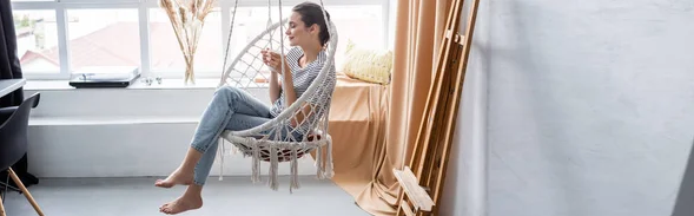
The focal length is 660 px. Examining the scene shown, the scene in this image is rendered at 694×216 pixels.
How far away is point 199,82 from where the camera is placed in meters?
4.43

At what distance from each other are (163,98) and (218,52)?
0.53m

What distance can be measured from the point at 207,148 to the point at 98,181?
181 centimetres

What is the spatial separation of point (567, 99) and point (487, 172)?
763 millimetres

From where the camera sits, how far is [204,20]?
433cm

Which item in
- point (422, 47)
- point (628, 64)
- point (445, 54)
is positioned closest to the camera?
point (628, 64)

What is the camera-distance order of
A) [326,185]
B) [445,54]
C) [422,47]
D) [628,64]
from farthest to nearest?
[326,185], [422,47], [445,54], [628,64]

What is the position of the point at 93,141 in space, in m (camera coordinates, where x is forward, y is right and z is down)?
(4.06, -1.57, 0.20)

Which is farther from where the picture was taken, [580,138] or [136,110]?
[136,110]

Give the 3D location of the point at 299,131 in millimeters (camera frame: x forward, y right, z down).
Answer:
(2696, -194, 97)

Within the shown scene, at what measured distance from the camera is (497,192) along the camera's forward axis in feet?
7.94

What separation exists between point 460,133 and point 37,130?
8.68ft

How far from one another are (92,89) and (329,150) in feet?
6.79

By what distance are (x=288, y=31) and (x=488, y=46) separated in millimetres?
854

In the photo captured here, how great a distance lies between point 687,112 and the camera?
122 cm

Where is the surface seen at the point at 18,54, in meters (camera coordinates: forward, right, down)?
(4.18, -2.09, -0.34)

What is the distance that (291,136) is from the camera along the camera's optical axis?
2.62 m

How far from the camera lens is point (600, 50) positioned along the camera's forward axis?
1.62 metres

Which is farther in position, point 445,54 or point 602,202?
point 445,54

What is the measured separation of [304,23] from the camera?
2.79 m

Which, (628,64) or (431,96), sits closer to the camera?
(628,64)

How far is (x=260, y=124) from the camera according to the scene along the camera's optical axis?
268 cm

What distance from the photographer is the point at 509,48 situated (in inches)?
90.6
